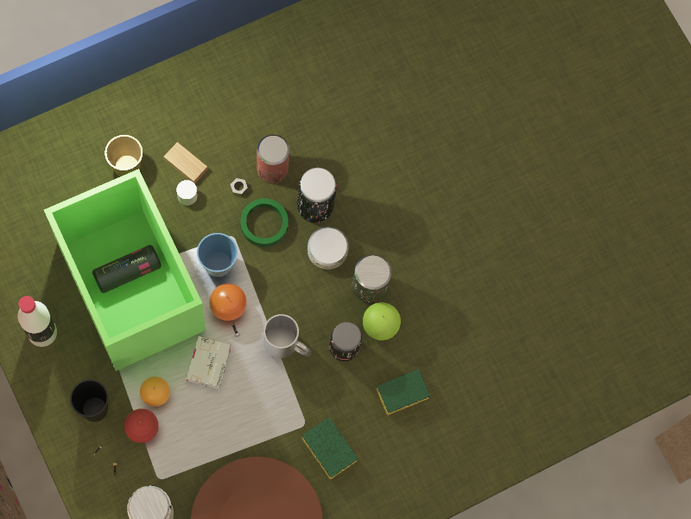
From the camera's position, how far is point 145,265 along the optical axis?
314.6cm

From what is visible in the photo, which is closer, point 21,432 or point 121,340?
point 121,340

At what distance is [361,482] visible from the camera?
3099 mm

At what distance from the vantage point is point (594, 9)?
3.426 m

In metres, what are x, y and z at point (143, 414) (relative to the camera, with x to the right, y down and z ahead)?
(-0.399, 0.307, 3.052)

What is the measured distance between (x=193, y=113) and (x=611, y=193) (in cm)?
91.1

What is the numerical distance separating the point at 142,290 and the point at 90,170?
286 mm

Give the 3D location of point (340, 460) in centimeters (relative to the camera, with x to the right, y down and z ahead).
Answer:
(-0.9, 40.1, 307.7)

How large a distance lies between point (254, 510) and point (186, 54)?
3.262ft

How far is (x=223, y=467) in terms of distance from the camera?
10.079 feet

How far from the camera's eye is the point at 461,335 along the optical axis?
10.490 feet

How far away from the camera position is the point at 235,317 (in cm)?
313.5

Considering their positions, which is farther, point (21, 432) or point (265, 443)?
point (21, 432)

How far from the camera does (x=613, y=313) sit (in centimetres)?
323.0

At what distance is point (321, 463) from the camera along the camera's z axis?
307.4cm

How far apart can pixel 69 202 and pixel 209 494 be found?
63.7 centimetres

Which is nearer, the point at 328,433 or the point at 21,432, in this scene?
the point at 328,433

